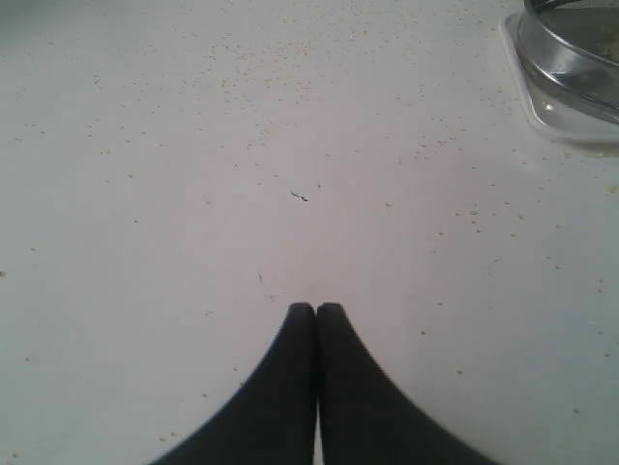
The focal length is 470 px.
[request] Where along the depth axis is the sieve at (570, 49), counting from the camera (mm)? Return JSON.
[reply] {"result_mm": 336}
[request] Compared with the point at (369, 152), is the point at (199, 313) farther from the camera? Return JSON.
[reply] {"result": false}
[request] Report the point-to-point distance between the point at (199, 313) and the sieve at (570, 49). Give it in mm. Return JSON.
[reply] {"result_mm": 305}
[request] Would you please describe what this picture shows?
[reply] A dark gripper points over a pale surface scattered with small crumbs and specks, with a round metal item resting on a light-coloured base at the top right.
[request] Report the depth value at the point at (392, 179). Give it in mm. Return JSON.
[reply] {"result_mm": 328}
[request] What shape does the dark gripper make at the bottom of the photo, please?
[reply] Roughly a triangle, pointing upward
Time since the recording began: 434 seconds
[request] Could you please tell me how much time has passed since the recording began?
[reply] 434 seconds have passed since the recording began.
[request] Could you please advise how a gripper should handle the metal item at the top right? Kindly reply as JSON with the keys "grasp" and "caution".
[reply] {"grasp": "Pinch the rim or side wall gently and lift straight up", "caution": "Keep it level so that anything inside does not spill"}
